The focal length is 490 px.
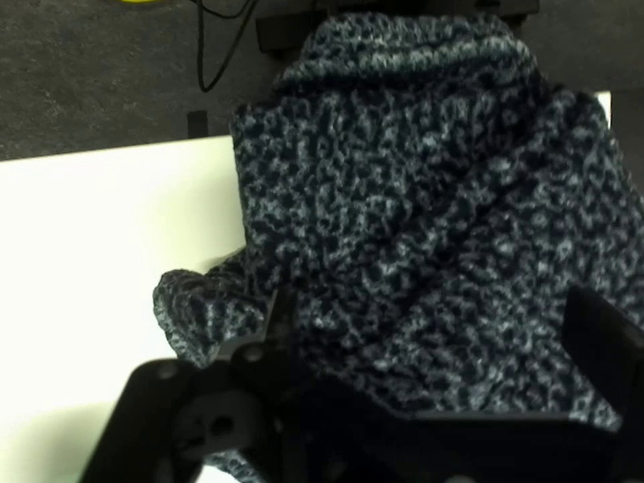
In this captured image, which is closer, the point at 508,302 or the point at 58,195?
the point at 508,302

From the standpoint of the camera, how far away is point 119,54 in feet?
3.924

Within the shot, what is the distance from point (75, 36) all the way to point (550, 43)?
43.98 inches

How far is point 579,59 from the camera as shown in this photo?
1.121 metres

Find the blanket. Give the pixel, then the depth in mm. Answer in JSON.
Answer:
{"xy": [426, 168], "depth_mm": 309}

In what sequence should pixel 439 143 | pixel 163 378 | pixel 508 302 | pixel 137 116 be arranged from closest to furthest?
pixel 163 378
pixel 508 302
pixel 439 143
pixel 137 116

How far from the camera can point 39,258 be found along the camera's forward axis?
0.441m

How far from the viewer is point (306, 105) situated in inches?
12.32

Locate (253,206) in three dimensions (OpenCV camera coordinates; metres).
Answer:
(-0.042, -0.021, 0.307)

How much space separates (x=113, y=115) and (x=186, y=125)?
181 mm

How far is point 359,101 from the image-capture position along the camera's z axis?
1.058ft

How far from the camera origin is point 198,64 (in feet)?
3.904

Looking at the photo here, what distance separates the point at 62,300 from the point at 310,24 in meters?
0.866

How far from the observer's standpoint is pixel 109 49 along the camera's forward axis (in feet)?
3.924

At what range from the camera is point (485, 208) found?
0.921 feet

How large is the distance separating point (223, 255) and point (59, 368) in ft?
0.618

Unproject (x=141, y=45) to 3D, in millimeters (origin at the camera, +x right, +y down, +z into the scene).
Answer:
(-432, -468, 1191)

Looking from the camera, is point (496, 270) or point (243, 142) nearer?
point (496, 270)
